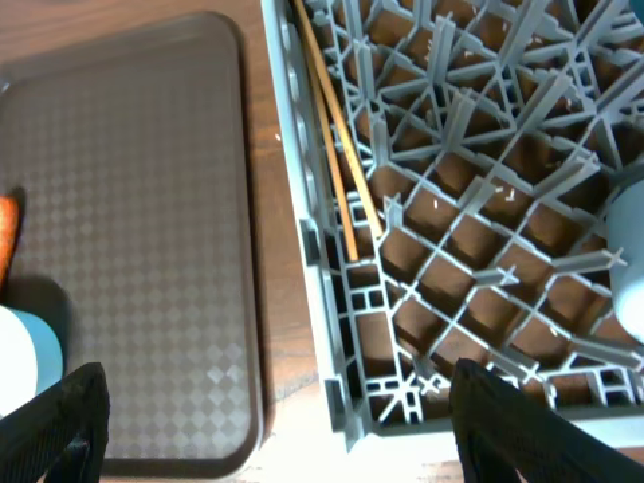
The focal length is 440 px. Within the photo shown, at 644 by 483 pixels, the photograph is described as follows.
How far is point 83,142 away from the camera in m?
0.412

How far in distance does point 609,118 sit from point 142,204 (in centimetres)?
37.8

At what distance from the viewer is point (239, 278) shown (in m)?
0.368

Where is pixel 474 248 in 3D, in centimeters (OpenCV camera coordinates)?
(11.4, 0.6, 33.8)

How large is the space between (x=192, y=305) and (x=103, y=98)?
0.748 feet

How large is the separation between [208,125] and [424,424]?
30.5 cm

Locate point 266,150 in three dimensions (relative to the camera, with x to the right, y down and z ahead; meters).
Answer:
(-0.049, -0.080, 0.380)

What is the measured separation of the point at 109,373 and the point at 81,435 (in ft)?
1.098

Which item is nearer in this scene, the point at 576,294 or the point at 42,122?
the point at 576,294

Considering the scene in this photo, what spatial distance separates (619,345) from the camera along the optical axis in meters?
0.292

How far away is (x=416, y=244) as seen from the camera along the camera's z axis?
1.130 ft

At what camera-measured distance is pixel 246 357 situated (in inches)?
14.12

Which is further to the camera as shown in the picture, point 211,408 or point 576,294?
point 211,408

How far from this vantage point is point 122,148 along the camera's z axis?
40.4cm

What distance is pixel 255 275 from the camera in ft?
1.208

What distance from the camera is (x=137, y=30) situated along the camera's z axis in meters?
0.412

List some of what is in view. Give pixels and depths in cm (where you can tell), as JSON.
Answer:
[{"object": "serving tray", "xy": [128, 201], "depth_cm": 39.5}, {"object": "rack", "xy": [462, 176]}]

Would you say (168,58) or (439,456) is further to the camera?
(168,58)
